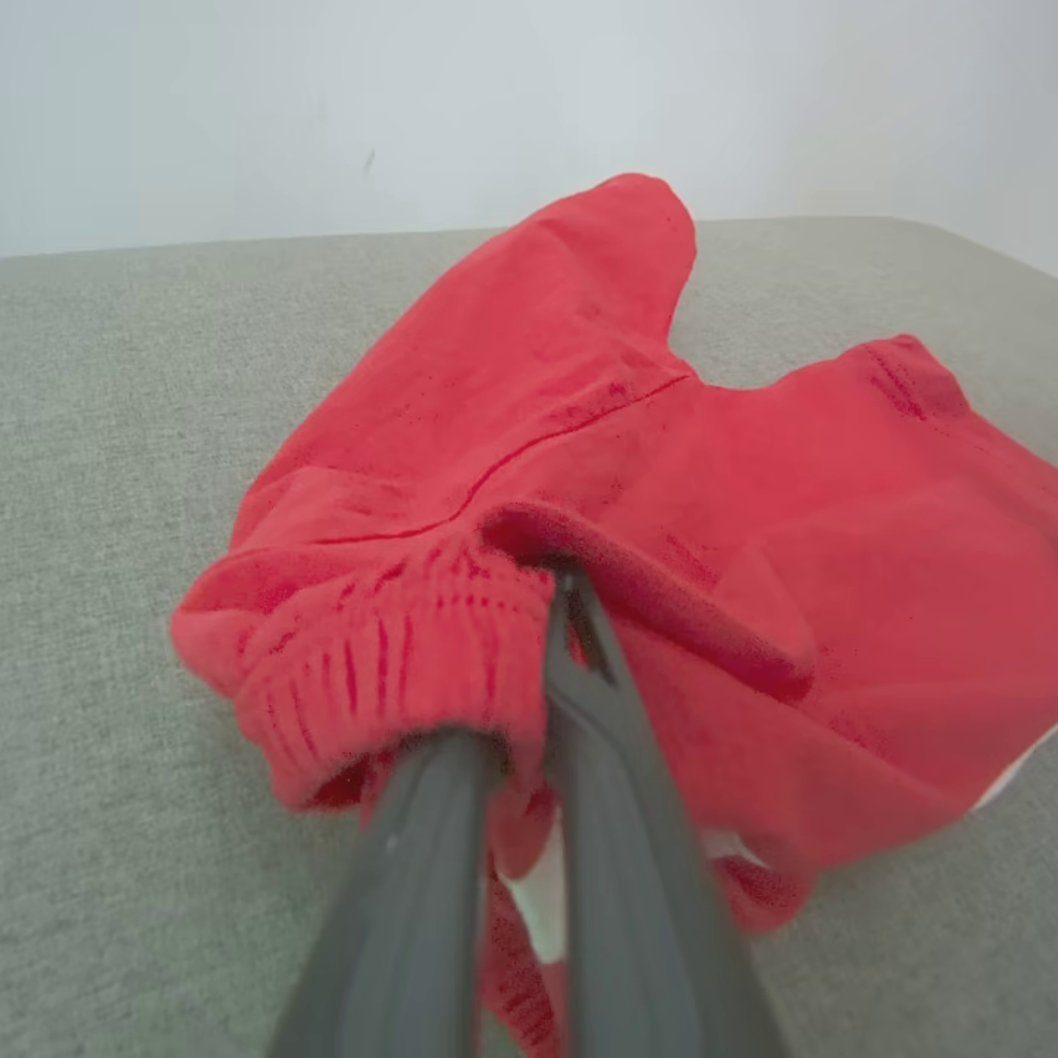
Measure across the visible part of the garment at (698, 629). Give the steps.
Real size ~ 20.3 cm
Endpoints: (398, 321), (905, 841)
Apparent size = sqrt((905 - 398)**2 + (841 - 321)**2) = 726 px
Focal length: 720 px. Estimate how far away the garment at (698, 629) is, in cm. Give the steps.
Distance = focal length * real size / apparent size = 720 * 20.3 / 726 = 20.1 cm
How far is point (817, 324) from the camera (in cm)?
36.1
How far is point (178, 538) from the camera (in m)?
0.195
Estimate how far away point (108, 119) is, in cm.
45.8
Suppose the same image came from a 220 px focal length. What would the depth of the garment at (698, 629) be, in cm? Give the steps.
Distance = focal length * real size / apparent size = 220 * 20.3 / 726 = 6.2 cm
